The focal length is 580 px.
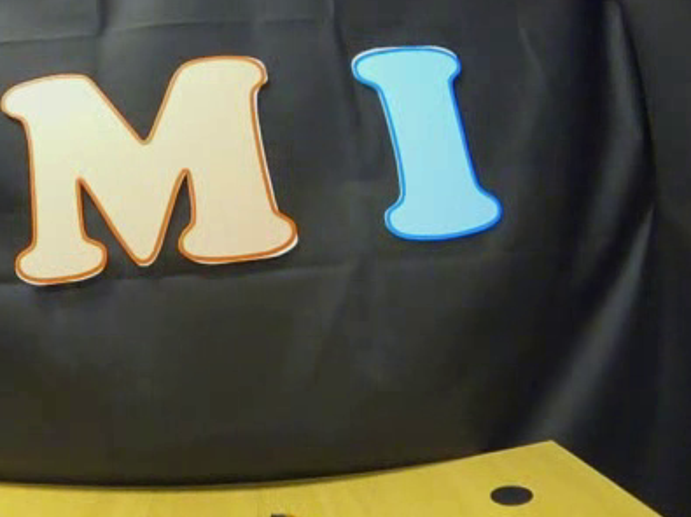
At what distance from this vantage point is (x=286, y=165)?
2.329 feet

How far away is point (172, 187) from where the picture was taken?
2.191ft

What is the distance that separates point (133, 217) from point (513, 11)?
0.71 m

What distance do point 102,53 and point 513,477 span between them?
0.86 m

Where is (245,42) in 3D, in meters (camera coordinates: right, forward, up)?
(-0.114, 0.711, 0.333)

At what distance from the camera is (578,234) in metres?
0.82

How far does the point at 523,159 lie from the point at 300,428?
52.9 cm

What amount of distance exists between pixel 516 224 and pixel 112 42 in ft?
2.04

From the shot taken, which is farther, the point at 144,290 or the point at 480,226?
the point at 480,226

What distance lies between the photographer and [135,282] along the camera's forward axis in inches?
25.67

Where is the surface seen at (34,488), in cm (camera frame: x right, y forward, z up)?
(-39.8, 61.9, -36.3)

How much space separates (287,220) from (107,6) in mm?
424

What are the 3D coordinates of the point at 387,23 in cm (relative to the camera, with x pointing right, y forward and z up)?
(8.9, 76.3, 38.0)

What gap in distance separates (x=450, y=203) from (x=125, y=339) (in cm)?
47.4

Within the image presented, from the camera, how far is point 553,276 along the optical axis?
31.65 inches

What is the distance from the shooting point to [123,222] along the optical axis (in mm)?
649

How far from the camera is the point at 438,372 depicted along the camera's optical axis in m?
0.76

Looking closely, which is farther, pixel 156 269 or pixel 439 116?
pixel 439 116

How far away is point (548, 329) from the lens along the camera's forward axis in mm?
809

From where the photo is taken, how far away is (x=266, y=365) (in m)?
0.70
